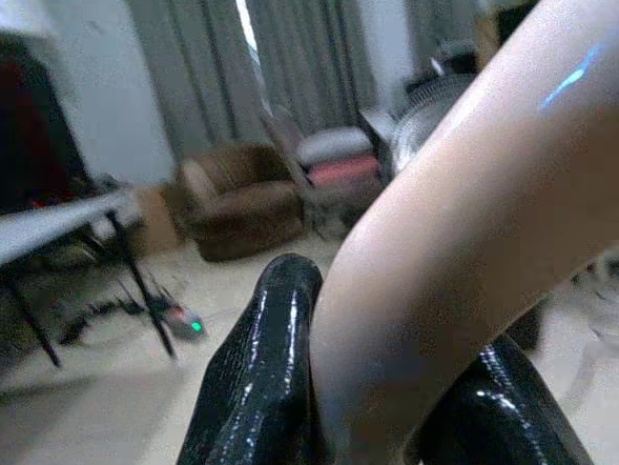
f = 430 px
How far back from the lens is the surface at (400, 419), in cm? approx. 6.0 centimeters
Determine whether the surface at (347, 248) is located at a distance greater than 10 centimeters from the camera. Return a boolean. false
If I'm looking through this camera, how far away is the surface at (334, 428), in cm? approx. 6.2 centimeters
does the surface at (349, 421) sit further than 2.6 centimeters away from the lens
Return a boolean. true
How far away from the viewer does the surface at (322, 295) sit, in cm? approx. 6.6 centimeters
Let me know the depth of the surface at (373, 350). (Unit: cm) approx. 5.7 centimeters
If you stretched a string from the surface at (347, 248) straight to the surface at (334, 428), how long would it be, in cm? approx. 2.6 centimeters
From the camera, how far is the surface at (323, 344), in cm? approx. 6.2 centimeters
